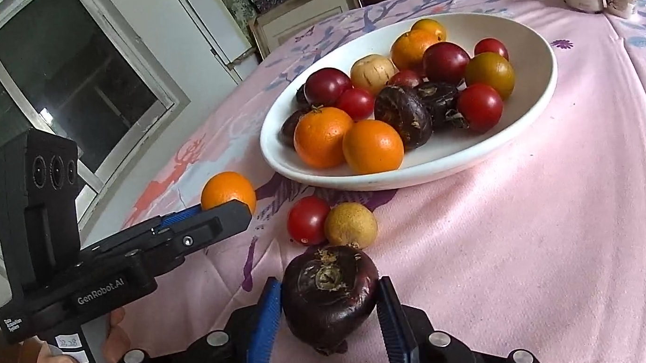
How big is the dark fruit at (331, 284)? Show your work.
True size ≈ 4.7 cm
Opposite edges: (296, 336), (357, 248)
Size in the image = √((357 − 296)² + (336 − 248)²) = 107 px
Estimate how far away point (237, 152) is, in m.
0.332
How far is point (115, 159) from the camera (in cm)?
103.7
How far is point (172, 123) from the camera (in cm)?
115.0
